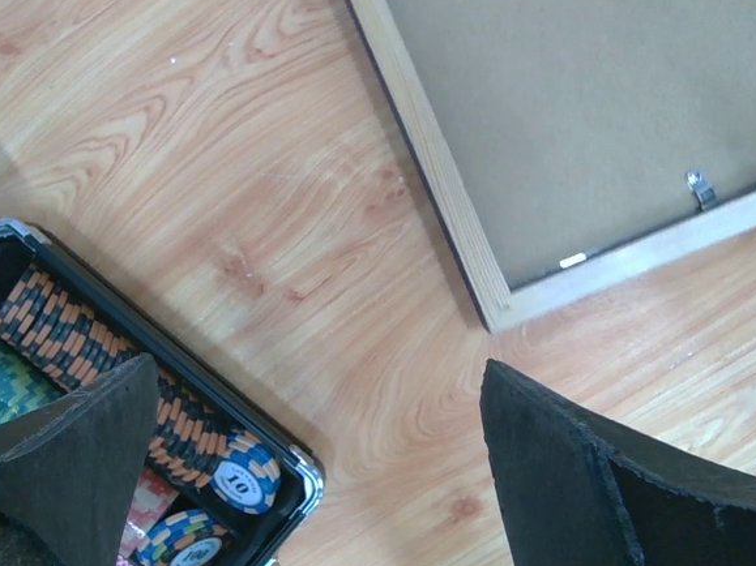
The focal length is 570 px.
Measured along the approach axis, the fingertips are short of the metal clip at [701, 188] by 13 centimetres.
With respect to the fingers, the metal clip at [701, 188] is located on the right.
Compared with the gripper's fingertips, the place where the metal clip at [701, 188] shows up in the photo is higher.
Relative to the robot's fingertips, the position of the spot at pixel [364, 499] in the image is lower.
